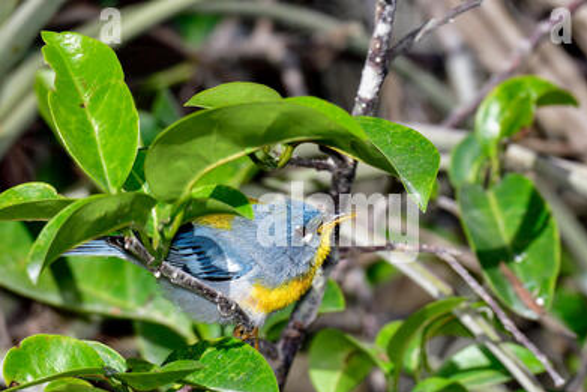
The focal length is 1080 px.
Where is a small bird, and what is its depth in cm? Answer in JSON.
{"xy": [243, 257], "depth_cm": 43.2}
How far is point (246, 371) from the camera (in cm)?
33.6
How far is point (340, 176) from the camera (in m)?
0.37
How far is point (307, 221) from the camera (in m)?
0.43
